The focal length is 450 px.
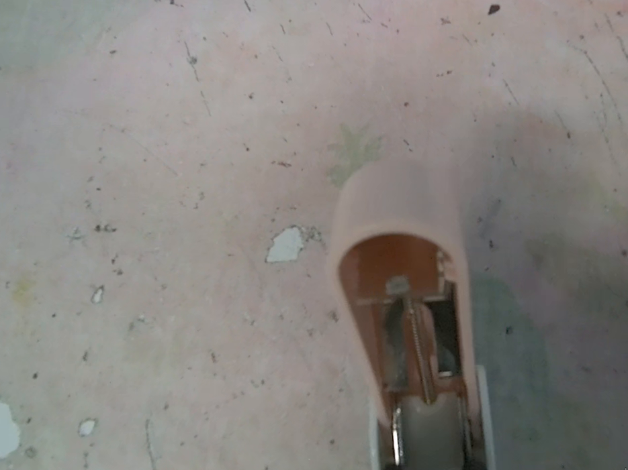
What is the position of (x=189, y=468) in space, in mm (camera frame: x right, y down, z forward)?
(-32, 61, 139)

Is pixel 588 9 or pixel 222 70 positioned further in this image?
pixel 222 70

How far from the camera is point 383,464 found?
0.318 feet

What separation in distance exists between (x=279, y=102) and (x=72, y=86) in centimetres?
7.7

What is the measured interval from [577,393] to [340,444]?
0.066m

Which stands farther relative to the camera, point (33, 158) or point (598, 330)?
point (33, 158)

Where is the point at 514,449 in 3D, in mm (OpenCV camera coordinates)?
(52, 53, 111)

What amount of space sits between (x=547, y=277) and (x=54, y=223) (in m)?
0.158

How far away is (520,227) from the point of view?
4.85 inches

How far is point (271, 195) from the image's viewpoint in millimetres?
151

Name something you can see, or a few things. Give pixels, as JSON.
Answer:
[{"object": "stapler", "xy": [401, 253]}]

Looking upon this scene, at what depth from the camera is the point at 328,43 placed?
15.9 centimetres

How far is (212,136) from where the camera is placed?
0.163 meters

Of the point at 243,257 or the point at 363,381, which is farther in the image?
the point at 243,257

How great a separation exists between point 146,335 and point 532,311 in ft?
0.375

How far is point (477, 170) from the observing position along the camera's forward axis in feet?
0.431

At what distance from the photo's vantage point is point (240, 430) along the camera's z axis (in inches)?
5.38

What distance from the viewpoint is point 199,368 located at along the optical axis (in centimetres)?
14.5
